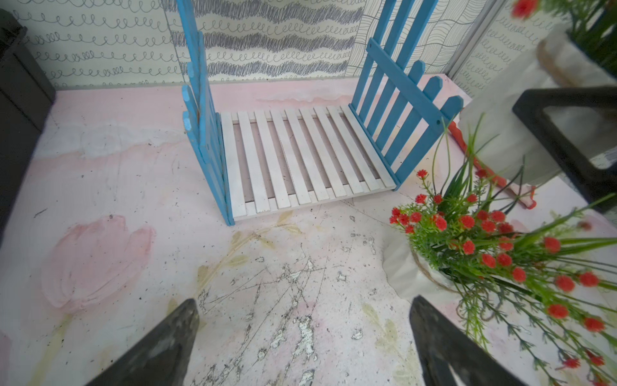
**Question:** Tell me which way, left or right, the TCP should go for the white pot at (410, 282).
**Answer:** right

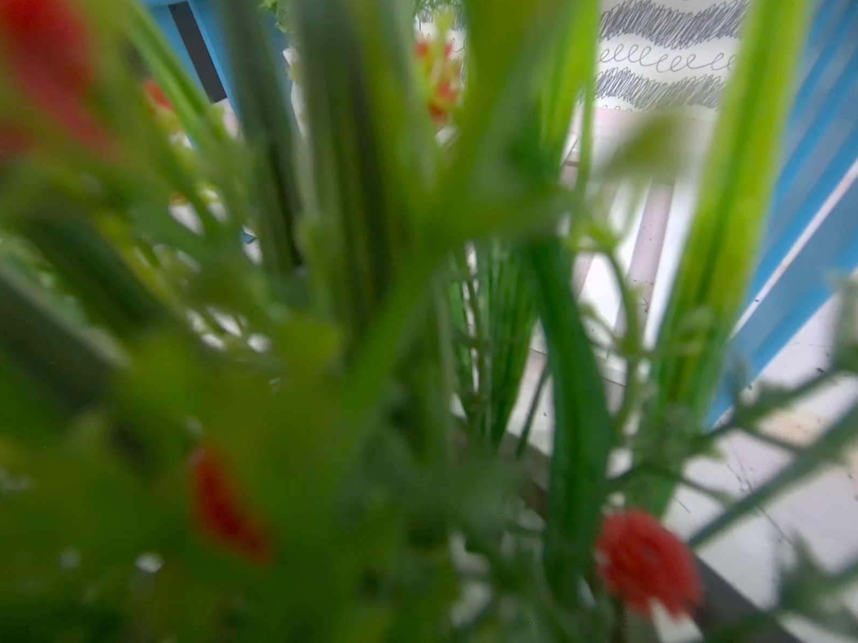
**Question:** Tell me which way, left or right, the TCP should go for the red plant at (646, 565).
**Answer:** right

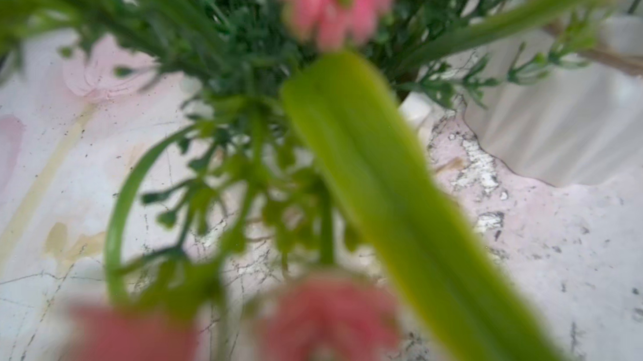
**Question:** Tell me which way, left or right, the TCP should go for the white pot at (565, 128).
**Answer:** right

